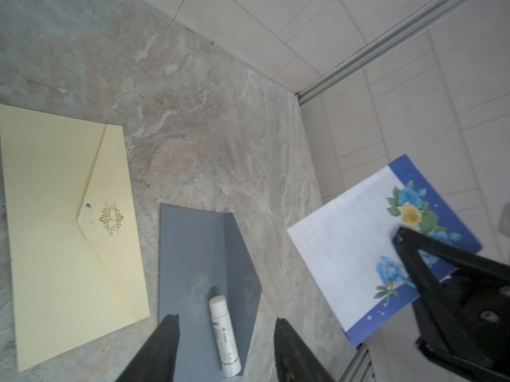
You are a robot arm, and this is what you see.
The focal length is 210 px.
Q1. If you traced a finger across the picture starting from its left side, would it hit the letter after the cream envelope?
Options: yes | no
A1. yes

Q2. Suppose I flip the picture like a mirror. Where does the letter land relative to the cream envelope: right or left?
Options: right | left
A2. left

